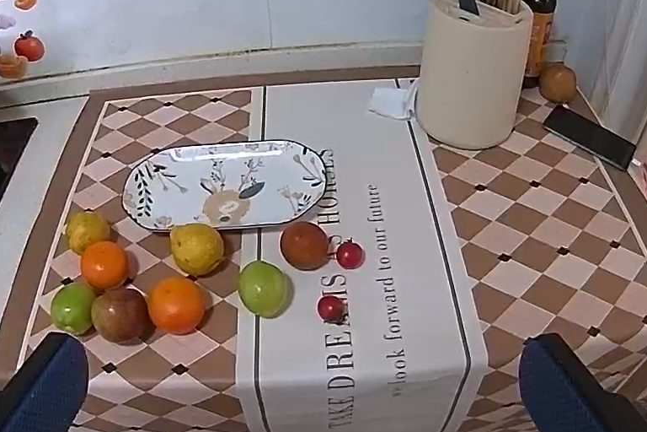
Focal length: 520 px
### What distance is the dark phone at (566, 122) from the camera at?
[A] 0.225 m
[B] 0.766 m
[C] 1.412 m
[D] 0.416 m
B

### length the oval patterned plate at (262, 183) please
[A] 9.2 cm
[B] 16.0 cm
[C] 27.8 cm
C

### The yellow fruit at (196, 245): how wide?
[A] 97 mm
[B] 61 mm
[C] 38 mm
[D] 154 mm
B

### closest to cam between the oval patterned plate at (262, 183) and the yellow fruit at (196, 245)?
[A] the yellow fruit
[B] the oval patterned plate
A

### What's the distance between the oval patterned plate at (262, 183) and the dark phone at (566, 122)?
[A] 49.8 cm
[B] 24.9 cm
A

